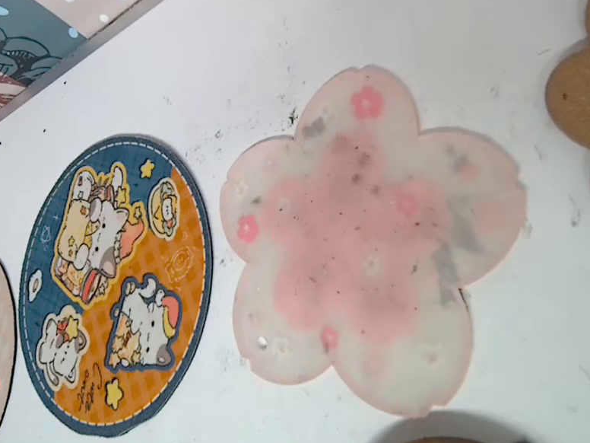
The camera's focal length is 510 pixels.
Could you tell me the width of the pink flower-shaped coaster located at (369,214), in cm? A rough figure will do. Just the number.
14
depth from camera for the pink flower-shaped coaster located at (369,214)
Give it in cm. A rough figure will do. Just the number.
25
